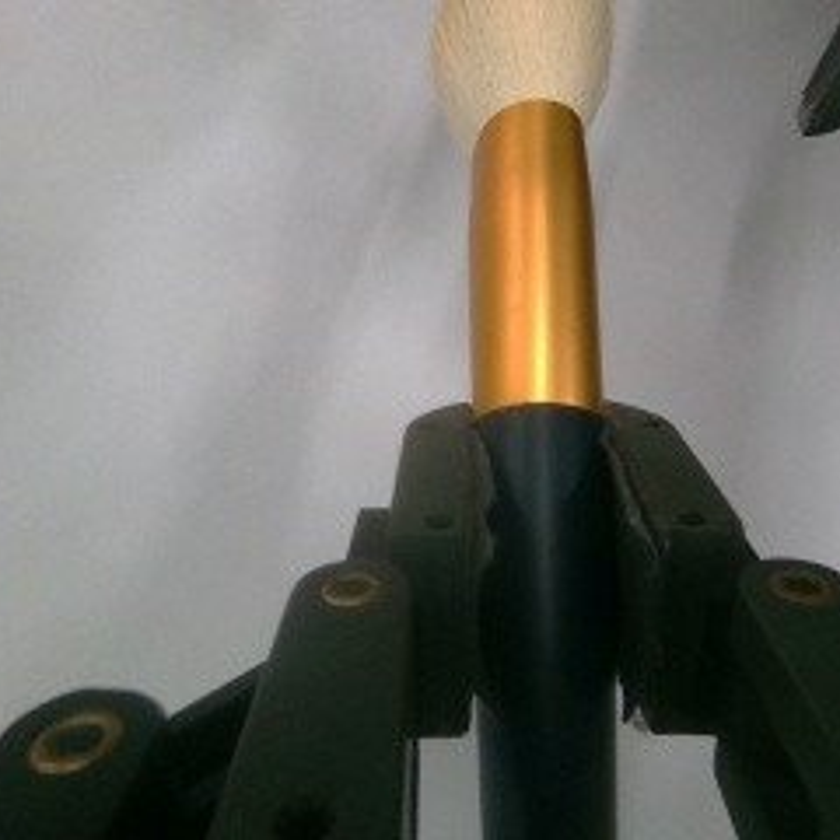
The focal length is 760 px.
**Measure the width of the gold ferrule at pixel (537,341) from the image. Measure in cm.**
The width of the gold ferrule at pixel (537,341) is 1.4 centimetres.

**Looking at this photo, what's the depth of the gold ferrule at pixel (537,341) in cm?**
The distance from the camera to the gold ferrule at pixel (537,341) is 8.3 centimetres.

